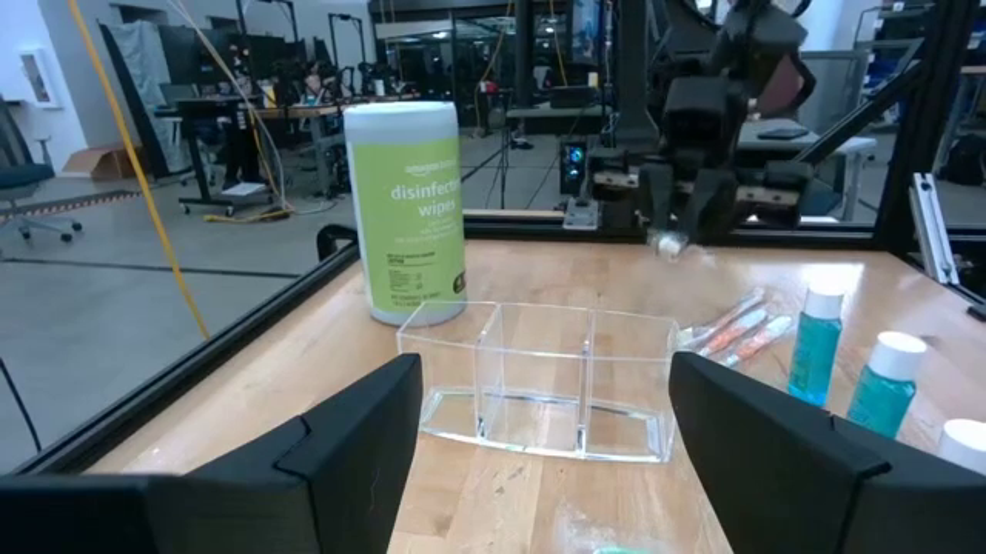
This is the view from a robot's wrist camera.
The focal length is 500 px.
> To centre the white lid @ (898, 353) in the shot, which way should the camera pan, right or left?
A: right B: left
A
> Is the white lid inside a full-height crop that spans from the image's left edge to the gripper?
A: no B: yes
A
> Suppose the blue bottle @ (885, 393) gets nudged to the right in the picture; would it end up more centred?
A: no B: yes
A
